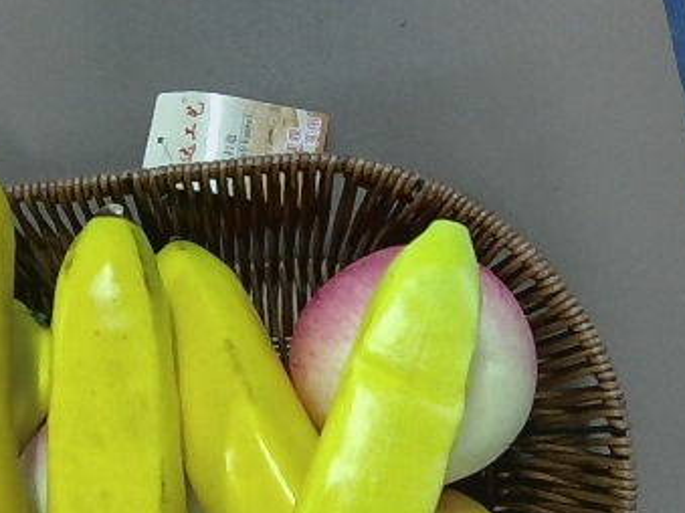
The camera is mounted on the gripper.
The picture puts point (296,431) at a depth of 11.2 in.
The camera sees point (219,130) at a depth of 14.6 in.
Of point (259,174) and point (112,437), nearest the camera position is point (112,437).
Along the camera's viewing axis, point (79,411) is 10.5 in out.
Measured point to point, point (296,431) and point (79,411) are 2.5 in apart.
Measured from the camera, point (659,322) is 14.6 in away.
